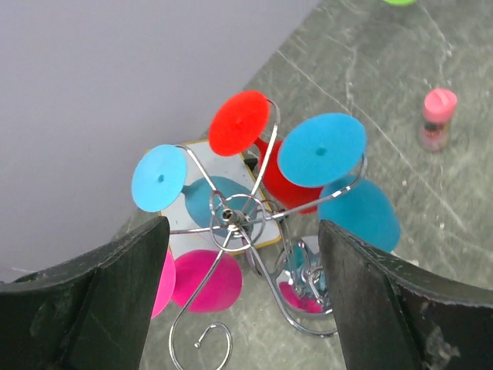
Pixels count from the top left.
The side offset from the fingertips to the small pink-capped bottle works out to 281 mm to the right.
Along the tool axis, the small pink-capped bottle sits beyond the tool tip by 300 mm.
